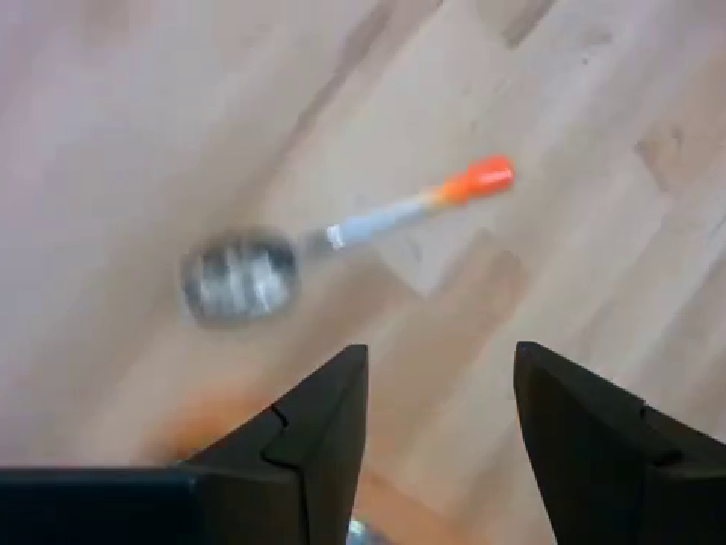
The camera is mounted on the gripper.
From where the picture was taken, the spot at pixel (94,250) is about 0.22 m away.
The 3D distance between the spot at pixel (312,88) and the spot at pixel (94,250) comes to 0.12 m.
The spot at pixel (684,270) sits 0.28 m from the camera.
The camera sees the spot at pixel (312,88) at a depth of 0.23 m.
The range from the camera to the spot at pixel (471,286) is 0.26 m.
The distance between the lens and the spot at pixel (403,239) is 0.25 m.
